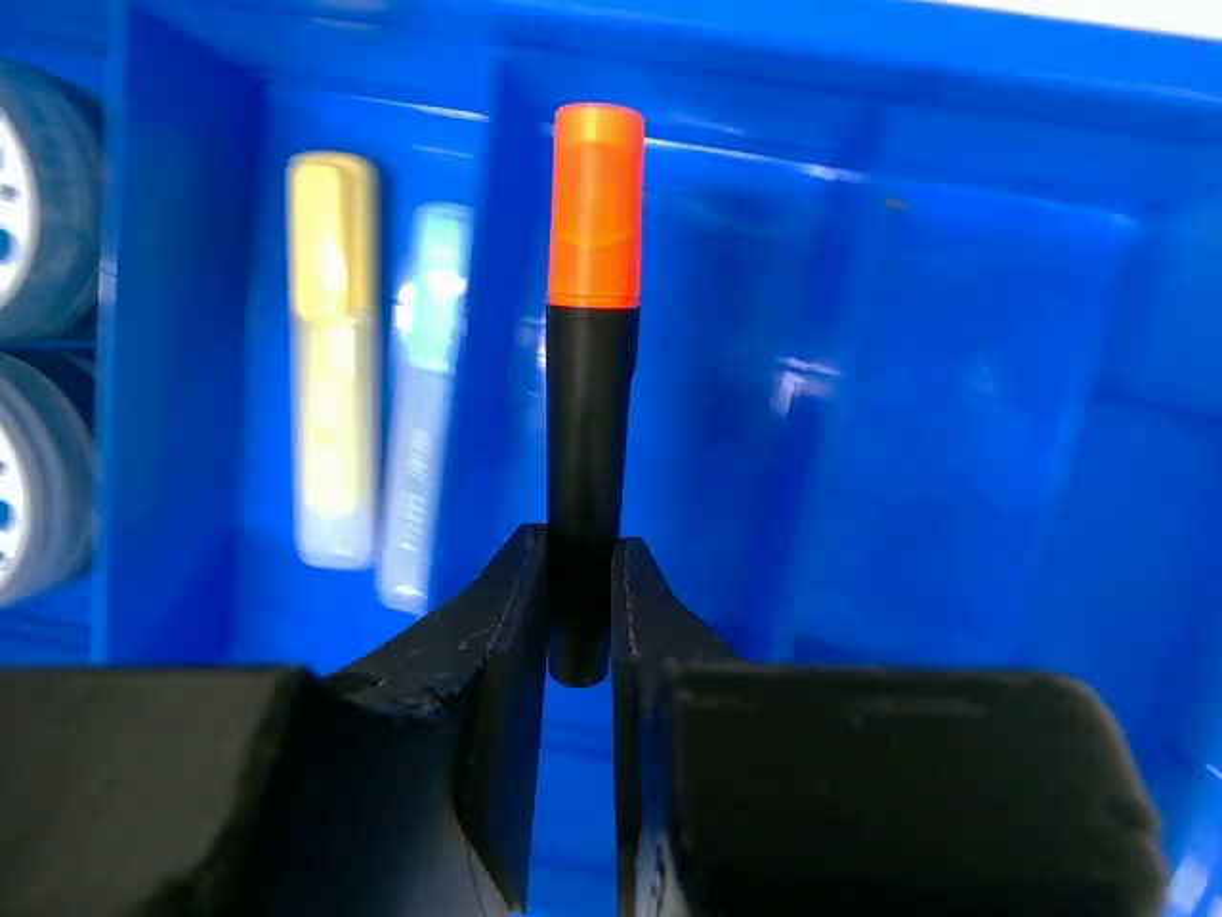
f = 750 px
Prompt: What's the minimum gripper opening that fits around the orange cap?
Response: 0.5 in

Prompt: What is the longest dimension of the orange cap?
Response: 1.1 in

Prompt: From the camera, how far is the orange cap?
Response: 4.3 in

